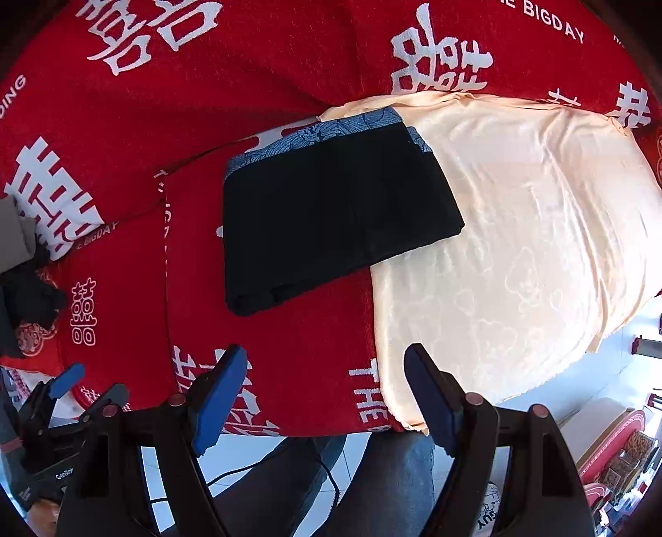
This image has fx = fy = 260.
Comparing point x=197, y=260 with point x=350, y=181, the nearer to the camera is point x=350, y=181.
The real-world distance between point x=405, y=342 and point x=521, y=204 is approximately 28.0 cm.
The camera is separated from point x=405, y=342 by 30.4 cm.
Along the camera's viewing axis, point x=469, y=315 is 29.2 cm out.
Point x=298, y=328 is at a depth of 32.3 cm.
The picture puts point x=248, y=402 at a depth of 33.4 cm.
